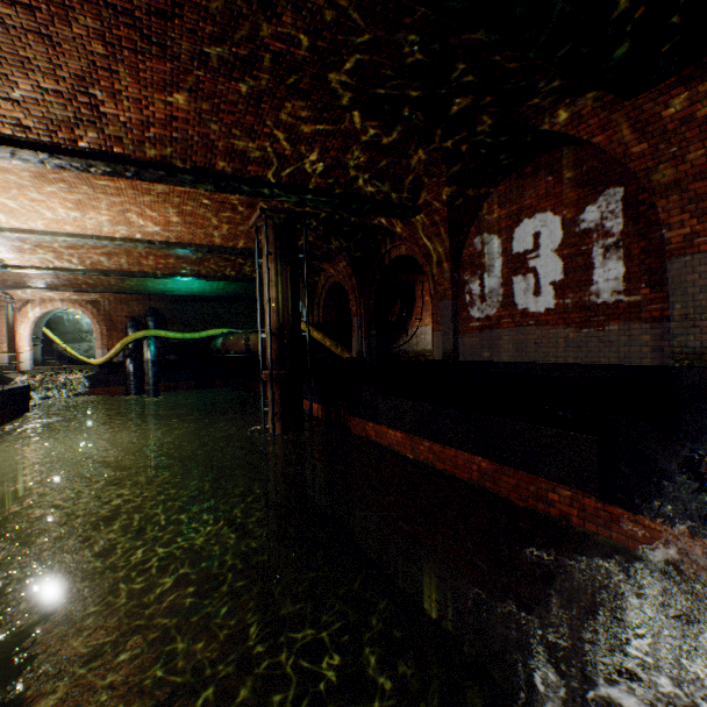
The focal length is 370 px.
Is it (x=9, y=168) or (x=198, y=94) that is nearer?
(x=198, y=94)

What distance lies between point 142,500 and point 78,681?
9.73 m

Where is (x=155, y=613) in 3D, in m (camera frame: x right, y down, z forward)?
(-4.96, 6.50, 9.22)

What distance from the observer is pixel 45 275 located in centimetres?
1639

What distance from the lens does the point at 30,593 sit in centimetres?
961

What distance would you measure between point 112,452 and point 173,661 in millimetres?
16442

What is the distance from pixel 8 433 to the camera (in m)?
13.5

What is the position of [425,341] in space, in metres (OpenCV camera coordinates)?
(4.12, -0.71, 21.55)

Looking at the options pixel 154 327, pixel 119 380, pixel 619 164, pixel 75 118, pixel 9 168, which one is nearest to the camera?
pixel 75 118

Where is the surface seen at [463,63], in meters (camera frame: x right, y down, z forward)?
(1.35, -3.58, 4.63)

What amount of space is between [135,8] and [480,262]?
24.2ft

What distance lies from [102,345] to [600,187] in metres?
25.5

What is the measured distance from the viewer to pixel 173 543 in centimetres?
1256

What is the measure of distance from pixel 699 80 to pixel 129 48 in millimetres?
6792

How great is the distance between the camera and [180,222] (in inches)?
400

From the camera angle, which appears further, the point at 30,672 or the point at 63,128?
the point at 30,672

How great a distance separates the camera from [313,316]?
60.3 feet

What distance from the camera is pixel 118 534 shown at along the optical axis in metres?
13.3

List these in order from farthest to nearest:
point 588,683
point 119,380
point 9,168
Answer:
point 119,380
point 9,168
point 588,683

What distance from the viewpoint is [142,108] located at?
538 cm

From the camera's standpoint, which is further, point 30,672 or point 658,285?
point 30,672

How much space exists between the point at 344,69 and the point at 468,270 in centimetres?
550

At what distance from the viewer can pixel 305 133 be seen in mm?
6218
